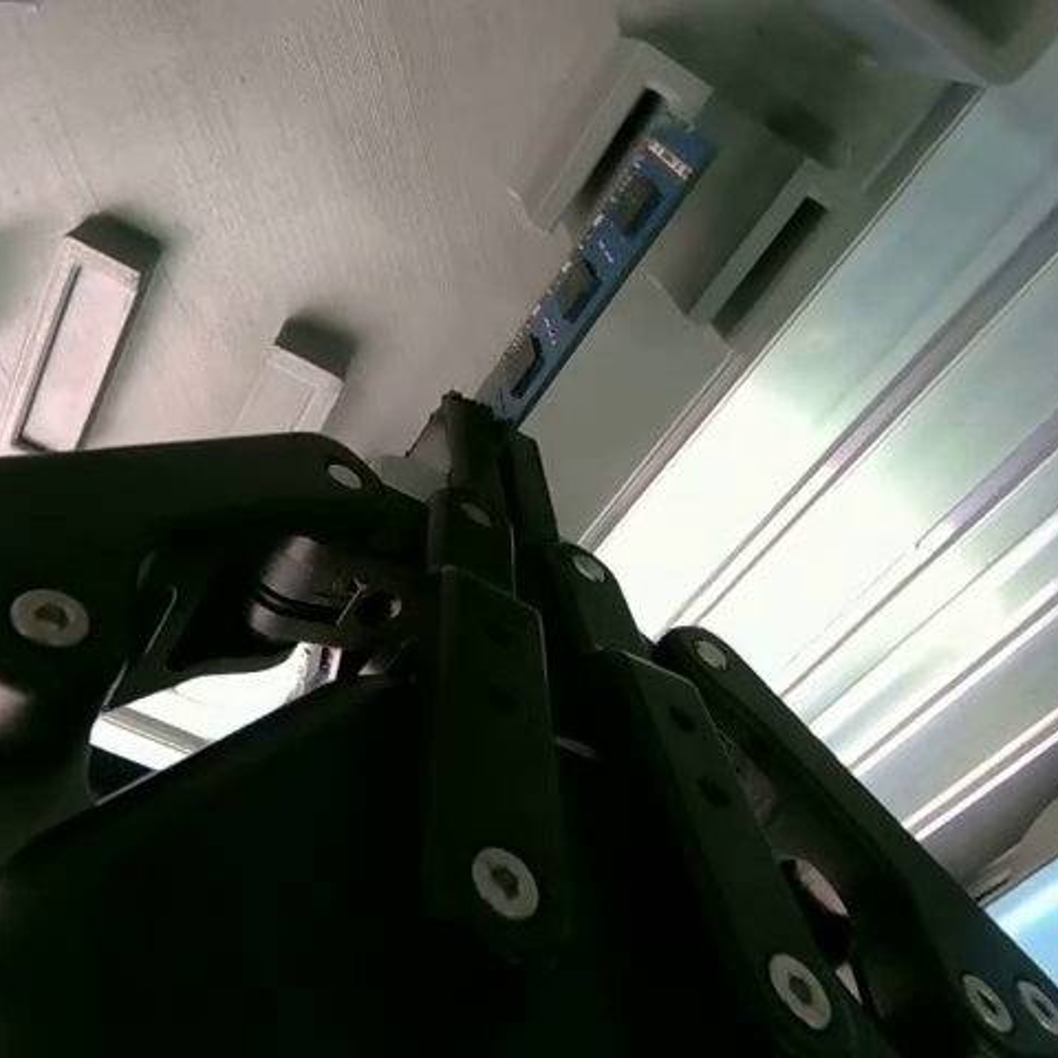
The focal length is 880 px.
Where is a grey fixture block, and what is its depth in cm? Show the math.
Location: (102, 270)
Endpoints: (33, 325), (117, 357)
Apparent size = sqrt((117 - 33)**2 + (357 - 325)**2) = 90 px
Real size ~ 1.8 cm
Depth = focal length * real size / apparent size = 880 * 1.8 / 90 = 17.6 cm
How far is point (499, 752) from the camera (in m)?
0.079
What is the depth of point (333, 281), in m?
0.191
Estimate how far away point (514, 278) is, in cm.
18.9
